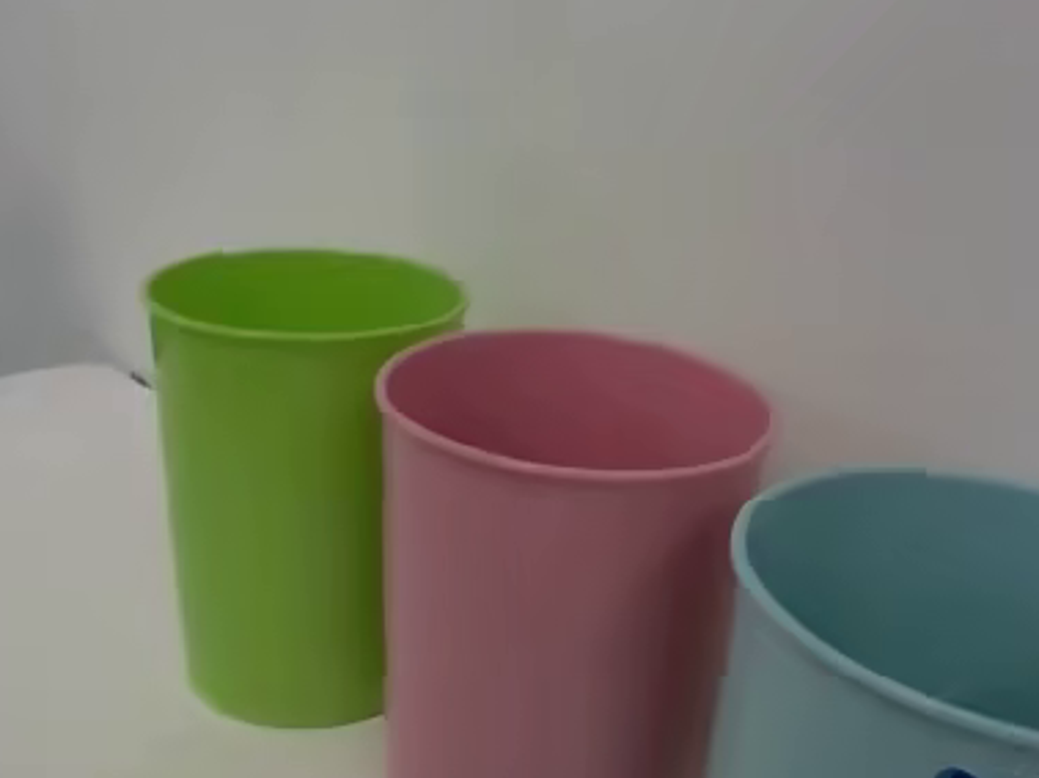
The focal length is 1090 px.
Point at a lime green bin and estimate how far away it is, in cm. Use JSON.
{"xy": [267, 394], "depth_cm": 49.5}
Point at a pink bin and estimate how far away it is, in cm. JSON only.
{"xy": [559, 589], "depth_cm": 39.6}
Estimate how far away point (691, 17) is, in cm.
49.8
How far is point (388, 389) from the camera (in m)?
0.445
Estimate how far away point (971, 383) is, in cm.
45.1
